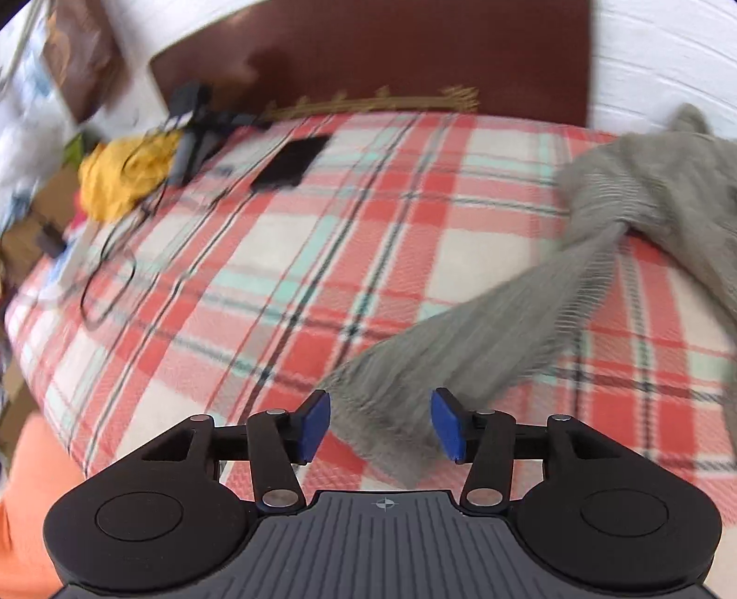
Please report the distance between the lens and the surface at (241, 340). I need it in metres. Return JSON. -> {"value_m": 0.268}
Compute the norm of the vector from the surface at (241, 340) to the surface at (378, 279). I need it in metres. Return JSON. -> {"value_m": 0.121}
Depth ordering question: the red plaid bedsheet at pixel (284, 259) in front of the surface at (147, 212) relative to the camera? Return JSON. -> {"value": true}
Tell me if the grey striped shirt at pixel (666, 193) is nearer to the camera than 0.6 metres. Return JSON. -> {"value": true}
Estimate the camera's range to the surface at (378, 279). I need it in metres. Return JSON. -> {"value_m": 0.277}
